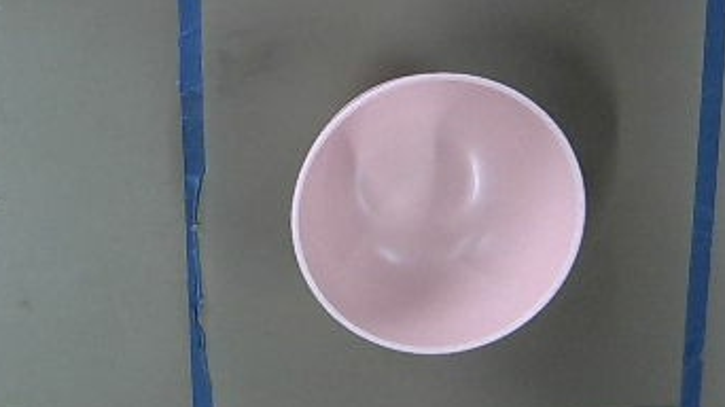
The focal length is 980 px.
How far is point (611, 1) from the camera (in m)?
0.438
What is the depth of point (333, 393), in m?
0.474
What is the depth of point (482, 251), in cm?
44.4
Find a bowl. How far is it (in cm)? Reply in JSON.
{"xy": [439, 198], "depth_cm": 45.2}
